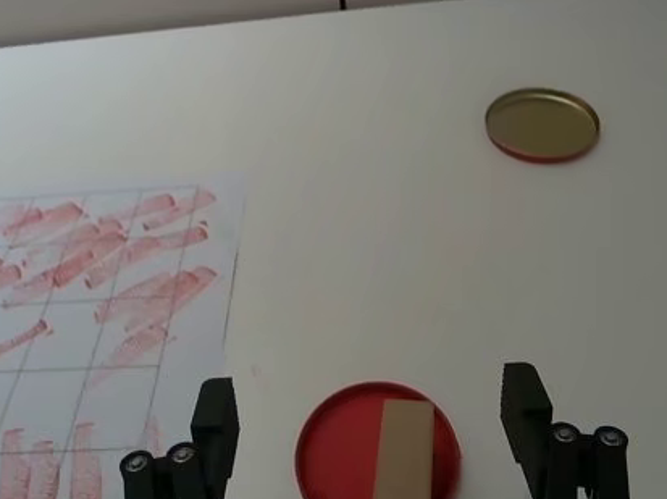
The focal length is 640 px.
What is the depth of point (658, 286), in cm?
30.9
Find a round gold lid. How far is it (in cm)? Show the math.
Pixel: (538, 125)
Endpoints: (486, 125), (599, 125)
Size in the image = 599 - 486 = 113 px
Actual size: about 6.7 cm
Depth = focal length * actual size / size in the image = 640 * 6.7 / 113 = 37.9 cm
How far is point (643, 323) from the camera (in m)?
0.30
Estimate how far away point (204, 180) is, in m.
0.37
